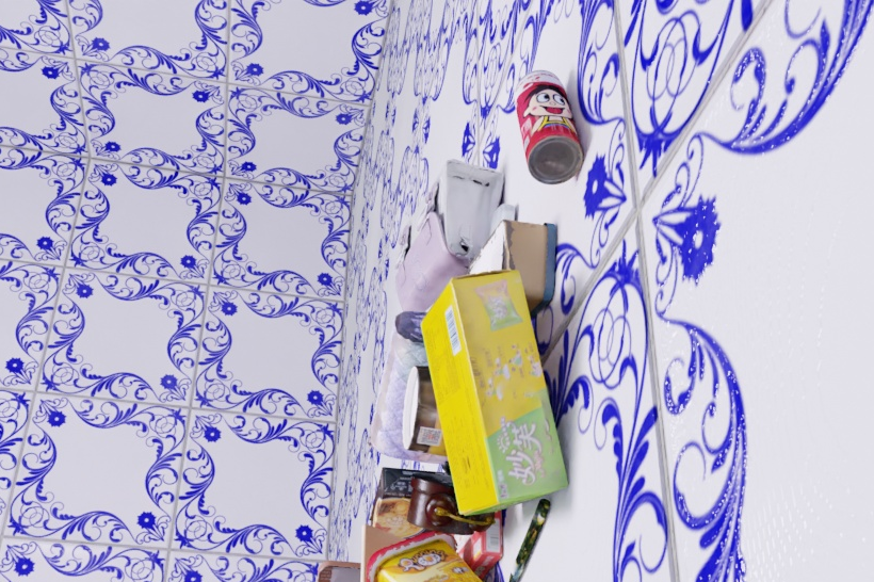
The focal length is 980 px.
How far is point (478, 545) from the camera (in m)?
1.115
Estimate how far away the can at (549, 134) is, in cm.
96.4
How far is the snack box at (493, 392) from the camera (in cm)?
93.9
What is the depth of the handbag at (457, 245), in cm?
129.5
